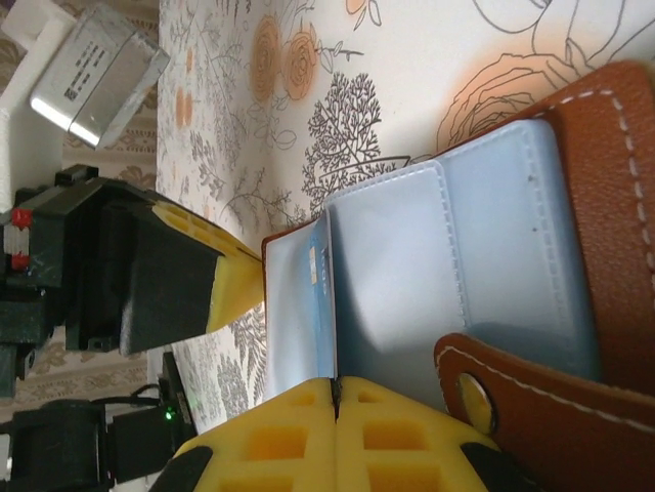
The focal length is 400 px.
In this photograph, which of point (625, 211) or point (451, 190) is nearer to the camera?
point (625, 211)

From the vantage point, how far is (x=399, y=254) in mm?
101

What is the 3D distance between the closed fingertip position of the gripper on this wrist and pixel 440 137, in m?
0.067

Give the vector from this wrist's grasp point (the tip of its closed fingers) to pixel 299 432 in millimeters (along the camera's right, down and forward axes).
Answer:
(-7, -3, -23)

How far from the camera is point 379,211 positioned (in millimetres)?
108

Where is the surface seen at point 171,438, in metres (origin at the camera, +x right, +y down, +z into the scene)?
(-0.155, 0.188, 0.387)

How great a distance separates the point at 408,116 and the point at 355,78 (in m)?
0.030

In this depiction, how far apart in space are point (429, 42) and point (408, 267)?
0.057 meters

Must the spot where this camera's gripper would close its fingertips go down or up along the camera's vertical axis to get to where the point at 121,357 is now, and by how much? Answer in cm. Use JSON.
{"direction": "down", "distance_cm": 16.0}

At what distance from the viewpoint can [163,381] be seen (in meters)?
0.456

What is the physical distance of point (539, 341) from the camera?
0.232 ft

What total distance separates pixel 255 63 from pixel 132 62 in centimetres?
8.4

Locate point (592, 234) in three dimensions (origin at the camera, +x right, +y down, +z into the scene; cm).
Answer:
(4.2, -0.2, 6.4)

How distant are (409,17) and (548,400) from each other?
3.78 inches

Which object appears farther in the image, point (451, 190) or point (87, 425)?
point (87, 425)

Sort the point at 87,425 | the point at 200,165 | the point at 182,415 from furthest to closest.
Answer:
1. the point at 182,415
2. the point at 87,425
3. the point at 200,165

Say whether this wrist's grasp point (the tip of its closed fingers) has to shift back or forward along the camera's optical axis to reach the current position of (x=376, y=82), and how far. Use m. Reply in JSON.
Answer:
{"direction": "forward", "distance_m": 0.026}

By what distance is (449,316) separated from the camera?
8.7 centimetres

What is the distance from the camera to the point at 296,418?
0.233ft

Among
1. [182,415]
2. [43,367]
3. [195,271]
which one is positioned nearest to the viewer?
[195,271]

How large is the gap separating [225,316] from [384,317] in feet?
0.299

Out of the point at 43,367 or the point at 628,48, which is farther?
the point at 43,367

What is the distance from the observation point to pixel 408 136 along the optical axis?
0.355 ft

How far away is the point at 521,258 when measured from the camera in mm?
73

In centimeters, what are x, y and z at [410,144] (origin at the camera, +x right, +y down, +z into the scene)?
(2.2, -2.7, 10.7)

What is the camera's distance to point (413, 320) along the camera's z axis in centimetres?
9.7
